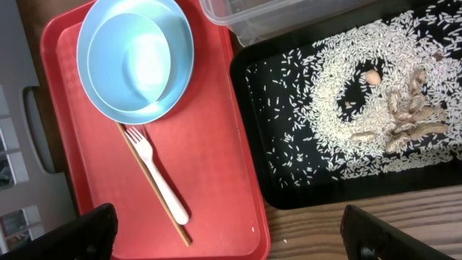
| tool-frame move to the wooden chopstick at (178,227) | Left 7.5 cm; down 20.3 cm; forward 18.0 cm. |
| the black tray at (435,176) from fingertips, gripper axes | Right 21.4 cm; down 7.3 cm; forward 12.8 cm. |
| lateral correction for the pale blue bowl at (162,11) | Left. |
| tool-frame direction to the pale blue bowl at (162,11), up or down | Up. |
